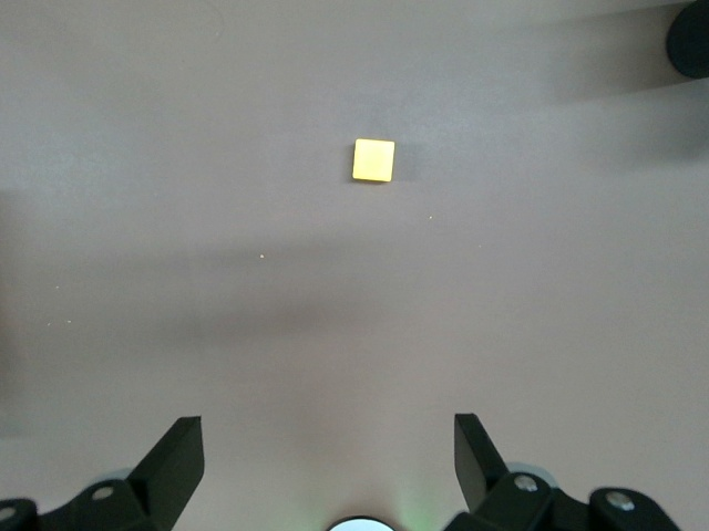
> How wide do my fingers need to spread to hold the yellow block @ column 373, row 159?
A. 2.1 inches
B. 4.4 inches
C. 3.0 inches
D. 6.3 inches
A
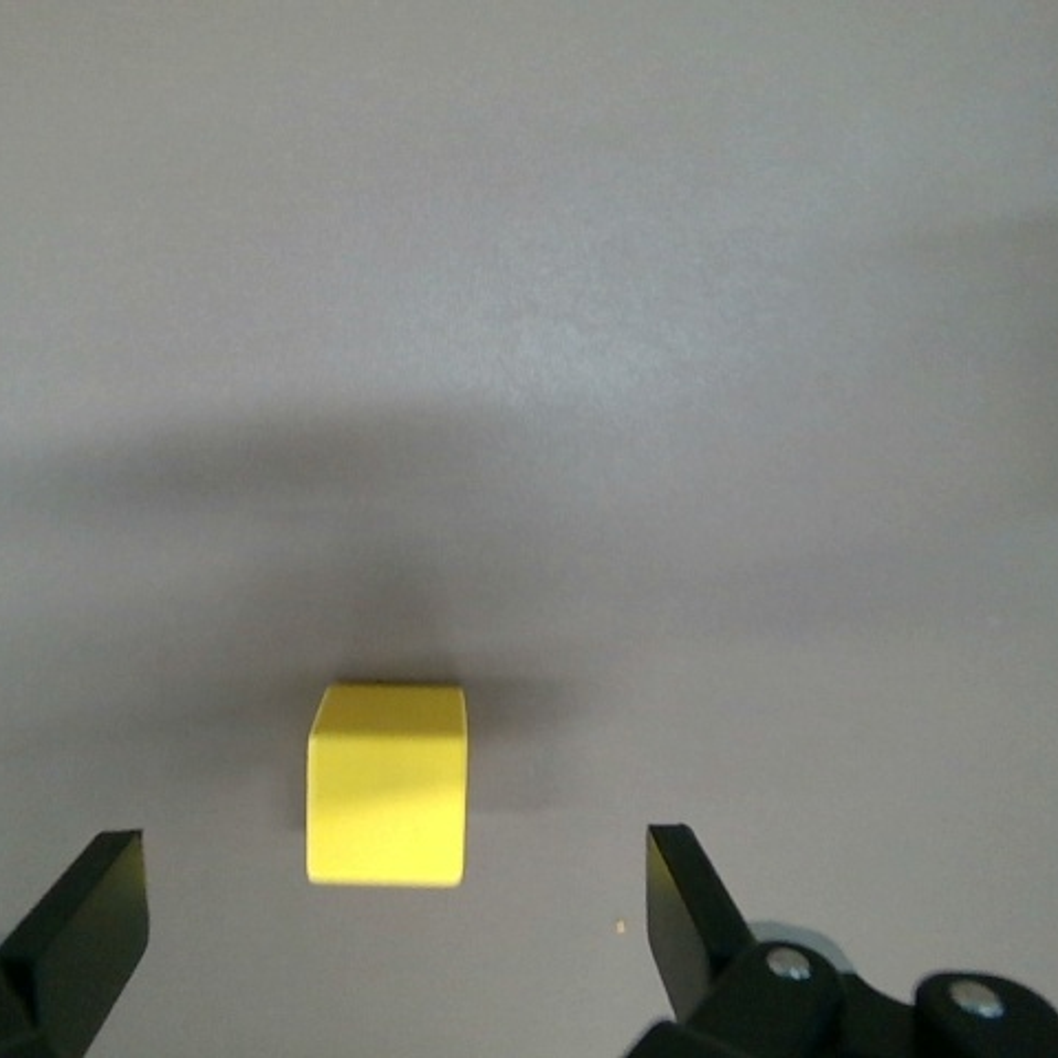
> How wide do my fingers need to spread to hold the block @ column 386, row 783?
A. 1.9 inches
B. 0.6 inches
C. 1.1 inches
A
